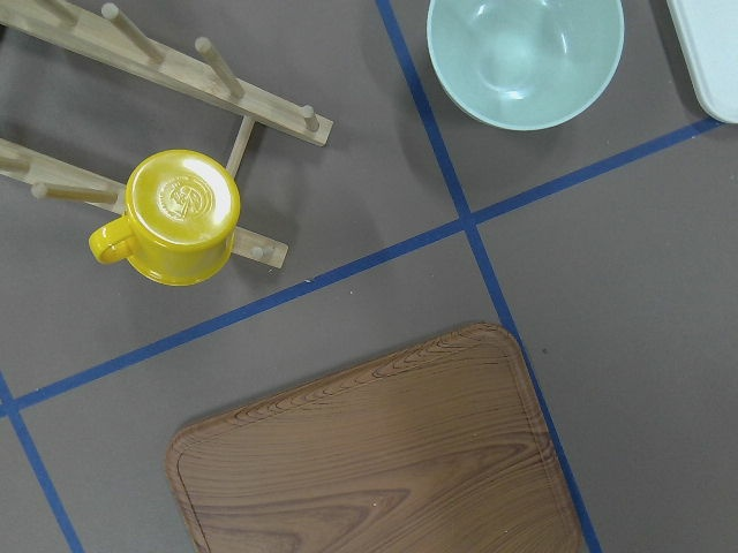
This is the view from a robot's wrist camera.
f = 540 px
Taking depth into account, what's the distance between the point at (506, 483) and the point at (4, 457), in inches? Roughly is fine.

16 in

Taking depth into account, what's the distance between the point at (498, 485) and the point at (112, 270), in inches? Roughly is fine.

14 in

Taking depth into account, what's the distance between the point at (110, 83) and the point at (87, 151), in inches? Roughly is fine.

2 in

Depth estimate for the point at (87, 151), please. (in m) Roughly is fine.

0.42 m

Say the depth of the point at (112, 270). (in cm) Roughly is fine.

43 cm

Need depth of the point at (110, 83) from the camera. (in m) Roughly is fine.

0.42 m

